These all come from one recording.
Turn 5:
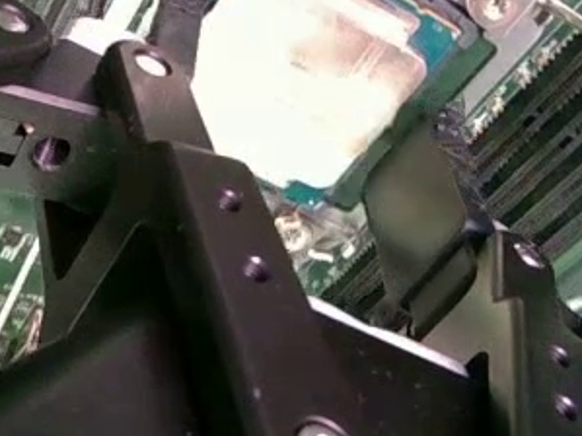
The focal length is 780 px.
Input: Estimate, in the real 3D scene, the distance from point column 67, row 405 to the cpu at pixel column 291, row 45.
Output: Approximately 0.096 meters
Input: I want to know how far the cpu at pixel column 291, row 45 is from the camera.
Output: Approximately 0.145 meters
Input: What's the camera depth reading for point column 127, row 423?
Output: Approximately 0.065 meters
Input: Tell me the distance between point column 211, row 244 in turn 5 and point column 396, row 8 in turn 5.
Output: Approximately 0.082 meters
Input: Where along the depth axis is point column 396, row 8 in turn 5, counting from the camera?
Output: Approximately 0.143 meters
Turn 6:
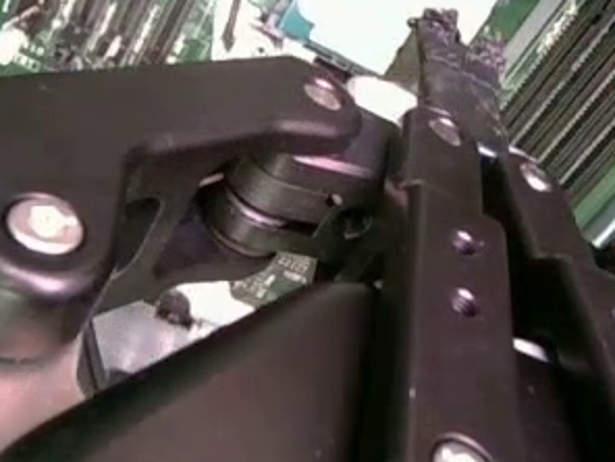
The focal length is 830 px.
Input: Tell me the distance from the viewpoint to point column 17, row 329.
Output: Approximately 0.070 meters
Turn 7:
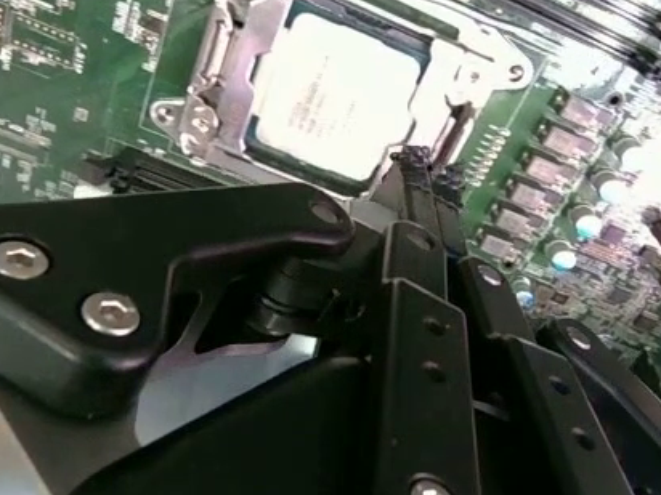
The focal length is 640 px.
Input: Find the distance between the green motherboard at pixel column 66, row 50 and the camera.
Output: Approximately 0.196 meters
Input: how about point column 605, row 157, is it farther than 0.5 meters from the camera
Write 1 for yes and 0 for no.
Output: 0
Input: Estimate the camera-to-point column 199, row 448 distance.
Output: Approximately 0.067 meters
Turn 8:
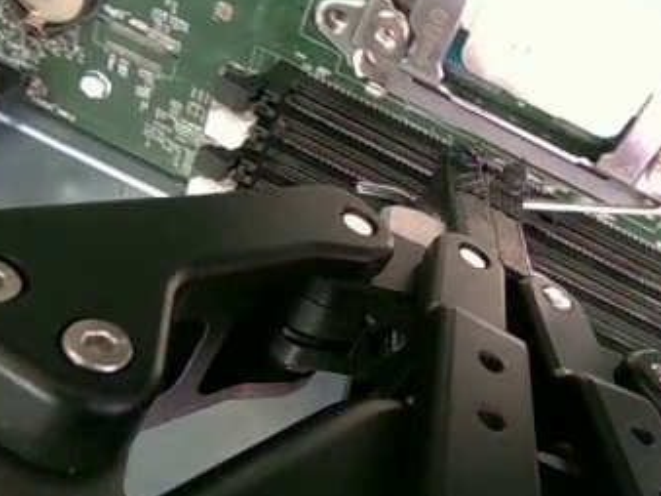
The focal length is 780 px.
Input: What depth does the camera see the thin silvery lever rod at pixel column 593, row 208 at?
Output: Approximately 0.178 meters
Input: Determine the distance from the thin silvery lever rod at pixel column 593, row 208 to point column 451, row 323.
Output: Approximately 0.097 meters
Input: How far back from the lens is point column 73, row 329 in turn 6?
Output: Approximately 0.074 meters
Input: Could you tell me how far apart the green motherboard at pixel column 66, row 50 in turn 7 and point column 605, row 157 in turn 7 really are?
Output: Approximately 0.171 meters
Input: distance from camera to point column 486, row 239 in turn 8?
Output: Approximately 0.131 meters
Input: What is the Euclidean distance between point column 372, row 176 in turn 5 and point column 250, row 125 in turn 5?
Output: Approximately 0.027 meters
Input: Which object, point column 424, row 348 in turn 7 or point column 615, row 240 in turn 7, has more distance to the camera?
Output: Point column 615, row 240 in turn 7
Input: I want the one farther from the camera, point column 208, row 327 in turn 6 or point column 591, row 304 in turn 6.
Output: Point column 208, row 327 in turn 6
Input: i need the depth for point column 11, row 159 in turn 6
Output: Approximately 0.077 meters
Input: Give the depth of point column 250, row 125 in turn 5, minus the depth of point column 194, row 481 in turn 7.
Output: 0.093 meters
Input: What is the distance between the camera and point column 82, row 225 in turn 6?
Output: Approximately 0.074 meters
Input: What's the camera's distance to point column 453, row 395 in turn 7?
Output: Approximately 0.079 meters
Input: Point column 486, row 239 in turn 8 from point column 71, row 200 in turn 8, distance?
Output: Approximately 0.116 meters
